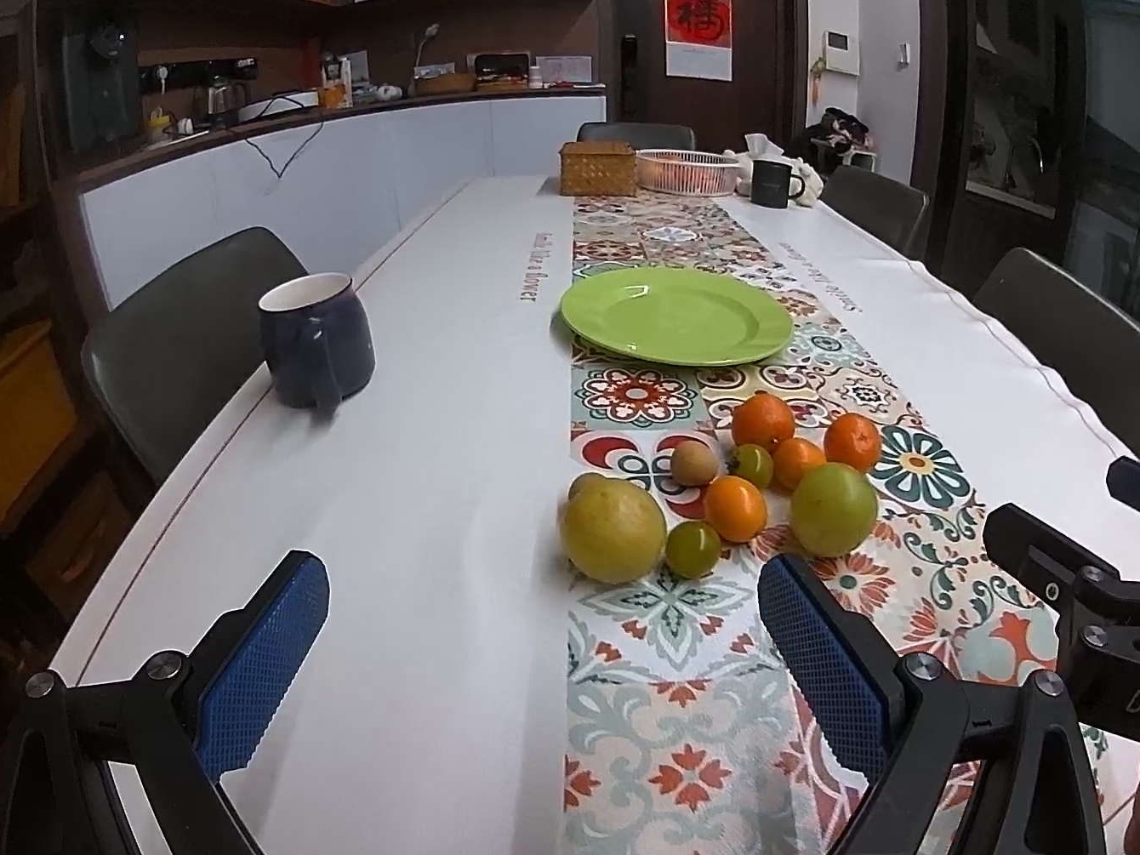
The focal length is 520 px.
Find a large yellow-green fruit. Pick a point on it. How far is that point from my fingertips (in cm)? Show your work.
Where the fingertips would meet: pixel (542, 543), depth: about 13.1 cm
Large yellow-green fruit: pixel (613, 529), depth: about 22.7 cm
Forward = object depth - fingertip depth = 22.7 - 13.1 = 9.6 cm
Right of the fingertips: about 3.1 cm
Down from the fingertips: about 1.9 cm
Total distance = sqrt(forward^2 + right^2 + down^2) = sqrt(9.6^2 + 3.1^2 + 1.9^2) = 10.3 cm
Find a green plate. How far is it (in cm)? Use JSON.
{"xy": [660, 315], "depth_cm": 49.4}
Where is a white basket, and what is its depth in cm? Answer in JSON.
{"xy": [665, 172], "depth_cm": 101.4}
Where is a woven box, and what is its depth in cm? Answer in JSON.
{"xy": [589, 168], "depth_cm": 98.8}
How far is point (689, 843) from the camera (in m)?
0.137
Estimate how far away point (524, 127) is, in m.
1.896
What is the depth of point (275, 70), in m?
1.594
